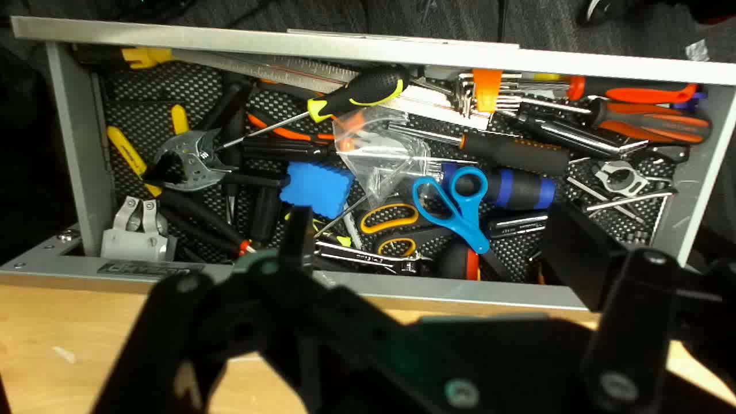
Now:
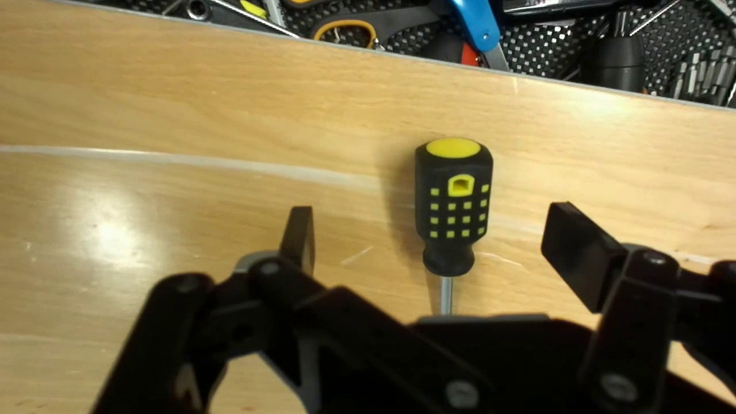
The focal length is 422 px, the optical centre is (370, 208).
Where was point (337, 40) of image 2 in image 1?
[391, 250]
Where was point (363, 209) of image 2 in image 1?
hidden
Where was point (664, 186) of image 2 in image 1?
hidden
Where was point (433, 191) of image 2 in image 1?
hidden
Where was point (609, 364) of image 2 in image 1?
on the gripper
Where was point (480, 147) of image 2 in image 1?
hidden
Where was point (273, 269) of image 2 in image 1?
on the gripper
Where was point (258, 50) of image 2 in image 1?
hidden
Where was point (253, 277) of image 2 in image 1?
on the gripper
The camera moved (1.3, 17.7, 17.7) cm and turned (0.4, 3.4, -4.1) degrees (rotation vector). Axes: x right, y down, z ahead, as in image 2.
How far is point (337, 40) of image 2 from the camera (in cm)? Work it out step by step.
In image 1: (391, 250)
Lens distortion: small
Corrected for the turn = (391, 250) rotated by (-0.4, -3.4, 4.1) degrees = (363, 253)
Disparity in y = 253 - 40 = 213 px
Pixels from centre = 253 - 208 = 45 px
Depth = (focal length * move down - pixels from centre * move ahead) / disparity = (422 * 17.7 - 45 * 17.7) / 213 = (7469.4 - 796.5) / 213 = 6672.9 / 213 = 31.3 cm
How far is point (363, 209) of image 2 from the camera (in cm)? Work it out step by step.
In image 1: hidden, so can't triangulate
Depth: about 23.2 cm
